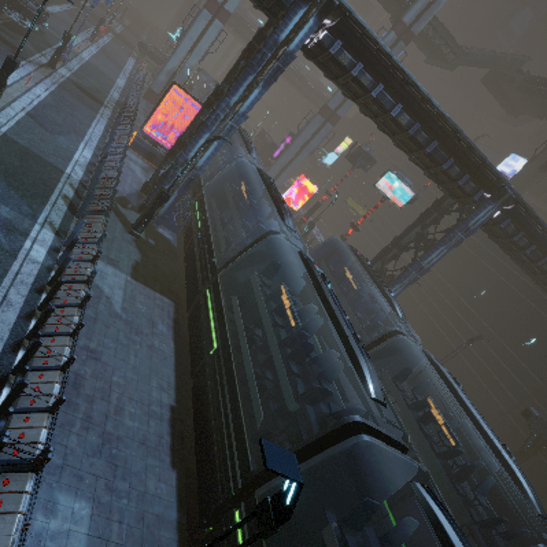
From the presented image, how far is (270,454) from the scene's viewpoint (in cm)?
464

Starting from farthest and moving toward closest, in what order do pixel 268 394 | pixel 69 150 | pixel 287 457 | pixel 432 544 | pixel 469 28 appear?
pixel 469 28
pixel 69 150
pixel 432 544
pixel 268 394
pixel 287 457

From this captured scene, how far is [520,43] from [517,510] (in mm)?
71056

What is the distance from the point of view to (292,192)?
59.8m

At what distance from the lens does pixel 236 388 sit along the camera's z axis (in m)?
11.7

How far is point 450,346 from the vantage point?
3703cm

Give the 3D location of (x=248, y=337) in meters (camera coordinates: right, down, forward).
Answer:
(-0.86, 2.02, 13.77)

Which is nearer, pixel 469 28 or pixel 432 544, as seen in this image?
pixel 432 544

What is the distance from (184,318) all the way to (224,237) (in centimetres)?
397

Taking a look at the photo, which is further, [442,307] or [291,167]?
[291,167]

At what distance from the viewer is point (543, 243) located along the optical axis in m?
26.1

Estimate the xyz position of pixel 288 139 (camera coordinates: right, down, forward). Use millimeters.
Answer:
(1276, -14426, 47808)

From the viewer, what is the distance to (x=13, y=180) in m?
14.8

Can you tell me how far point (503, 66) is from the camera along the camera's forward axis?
46.6 m

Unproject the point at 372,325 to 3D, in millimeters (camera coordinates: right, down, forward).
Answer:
(4068, 2240, 19716)

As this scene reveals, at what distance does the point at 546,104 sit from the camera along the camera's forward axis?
46.2 m

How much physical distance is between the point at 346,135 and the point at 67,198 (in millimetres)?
56565

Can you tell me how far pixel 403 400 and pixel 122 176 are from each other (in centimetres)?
1704

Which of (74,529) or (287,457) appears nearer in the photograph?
(287,457)

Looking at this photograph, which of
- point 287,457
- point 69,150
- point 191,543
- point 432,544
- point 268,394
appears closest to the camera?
point 287,457

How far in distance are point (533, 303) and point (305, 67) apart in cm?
6159

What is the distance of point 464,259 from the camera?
1602 inches

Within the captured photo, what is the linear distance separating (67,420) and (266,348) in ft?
23.2
